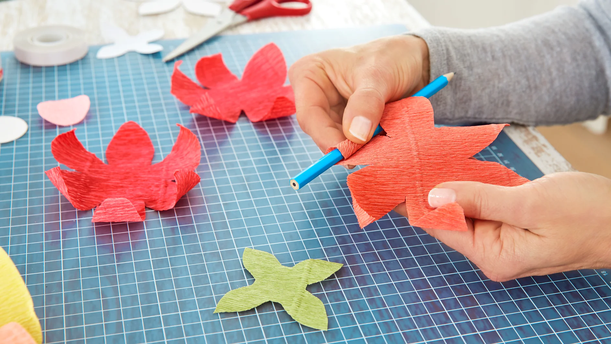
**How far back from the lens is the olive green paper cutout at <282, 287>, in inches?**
Maybe 21in.

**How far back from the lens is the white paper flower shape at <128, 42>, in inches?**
Maybe 32in.

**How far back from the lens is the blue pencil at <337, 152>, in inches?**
Maybe 22in.

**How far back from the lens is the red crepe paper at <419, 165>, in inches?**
Maybe 22in.

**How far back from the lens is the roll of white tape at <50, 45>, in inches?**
Maybe 30in.

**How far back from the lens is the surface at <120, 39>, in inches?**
Maybe 32in.

